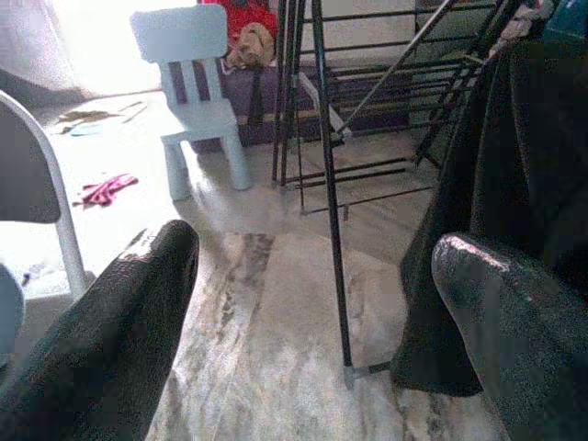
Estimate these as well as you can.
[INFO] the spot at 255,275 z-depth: 1.099 m
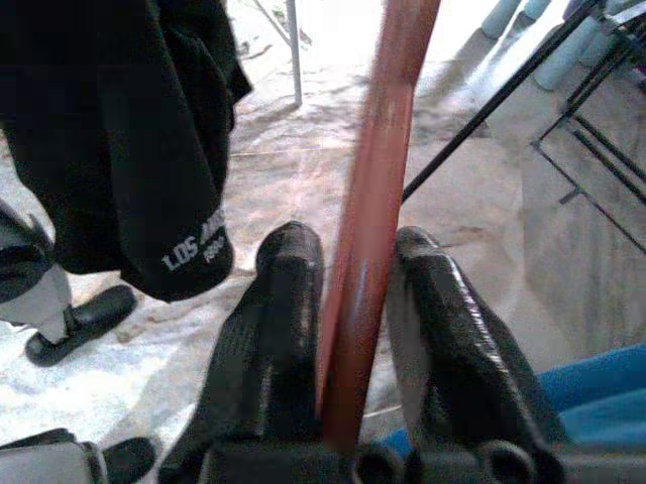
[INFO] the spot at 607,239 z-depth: 1.024 m
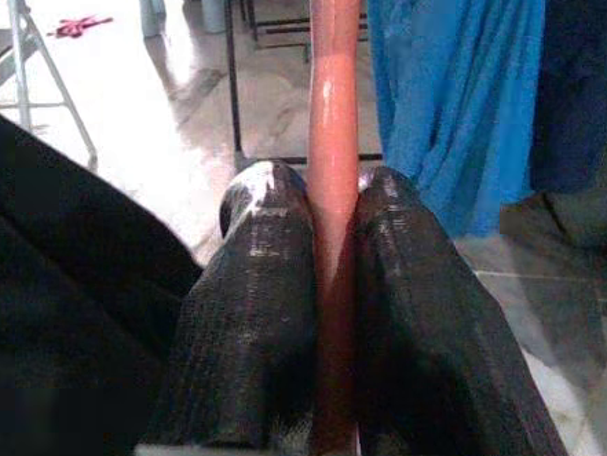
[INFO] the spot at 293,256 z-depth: 0.069 m
